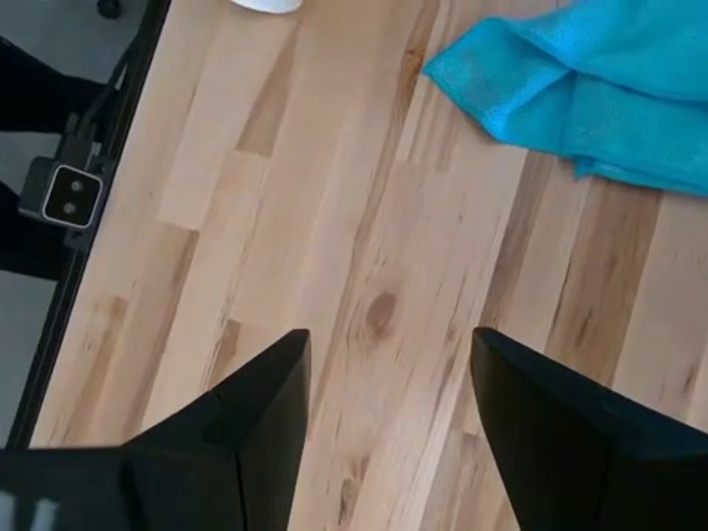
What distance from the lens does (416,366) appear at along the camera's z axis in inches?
12.86

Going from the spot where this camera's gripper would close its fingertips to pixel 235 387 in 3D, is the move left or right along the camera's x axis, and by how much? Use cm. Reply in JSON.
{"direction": "left", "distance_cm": 2.9}

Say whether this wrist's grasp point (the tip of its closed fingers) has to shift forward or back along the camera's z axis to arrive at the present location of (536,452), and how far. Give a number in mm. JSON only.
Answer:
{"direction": "back", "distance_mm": 33}

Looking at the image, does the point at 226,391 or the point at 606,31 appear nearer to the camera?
the point at 226,391

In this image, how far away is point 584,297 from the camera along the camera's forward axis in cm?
30.7

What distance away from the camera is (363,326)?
0.34 metres

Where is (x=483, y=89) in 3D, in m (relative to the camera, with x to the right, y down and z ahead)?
(0.088, -0.121, 0.328)

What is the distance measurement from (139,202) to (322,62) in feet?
0.61

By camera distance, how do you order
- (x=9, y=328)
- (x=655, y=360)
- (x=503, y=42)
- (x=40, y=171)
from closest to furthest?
(x=655, y=360), (x=503, y=42), (x=40, y=171), (x=9, y=328)

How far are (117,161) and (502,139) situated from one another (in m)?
0.31

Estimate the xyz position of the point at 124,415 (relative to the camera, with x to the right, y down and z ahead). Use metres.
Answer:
(-0.182, 0.119, 0.376)

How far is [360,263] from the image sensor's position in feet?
1.12

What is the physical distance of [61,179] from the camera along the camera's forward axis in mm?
354

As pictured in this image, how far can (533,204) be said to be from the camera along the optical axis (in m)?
0.32

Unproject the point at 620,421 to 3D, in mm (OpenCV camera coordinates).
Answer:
(36, 21, 64)

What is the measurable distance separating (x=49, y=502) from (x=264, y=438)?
0.114 ft

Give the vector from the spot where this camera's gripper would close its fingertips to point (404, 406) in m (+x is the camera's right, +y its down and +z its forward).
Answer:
(0.025, 0.077, 0.217)

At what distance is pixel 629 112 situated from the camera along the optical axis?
0.30m

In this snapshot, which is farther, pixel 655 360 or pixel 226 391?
pixel 655 360

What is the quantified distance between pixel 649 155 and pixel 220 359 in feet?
1.06

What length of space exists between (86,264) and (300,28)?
0.26m

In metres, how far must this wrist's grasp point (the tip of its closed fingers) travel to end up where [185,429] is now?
0.06

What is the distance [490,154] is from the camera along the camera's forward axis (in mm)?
329

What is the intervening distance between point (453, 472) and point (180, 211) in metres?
0.28

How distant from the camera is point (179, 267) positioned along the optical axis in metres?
0.38

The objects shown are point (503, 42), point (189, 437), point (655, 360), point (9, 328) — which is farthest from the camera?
point (9, 328)

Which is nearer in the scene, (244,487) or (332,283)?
(244,487)
